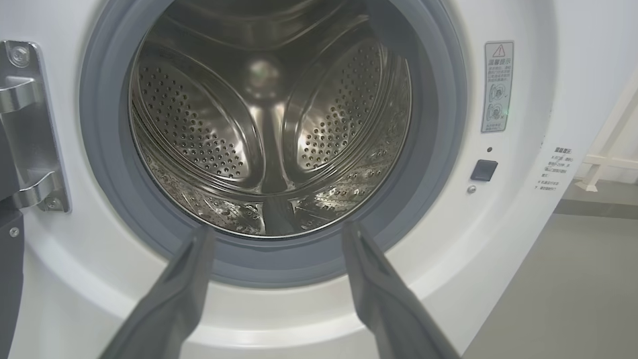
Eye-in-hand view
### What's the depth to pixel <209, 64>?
22.6 in

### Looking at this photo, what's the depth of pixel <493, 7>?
10.9 in

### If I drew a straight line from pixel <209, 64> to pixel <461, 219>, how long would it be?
18.5 in

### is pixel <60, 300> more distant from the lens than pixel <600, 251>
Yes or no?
no

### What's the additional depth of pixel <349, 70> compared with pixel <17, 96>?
16.4 in

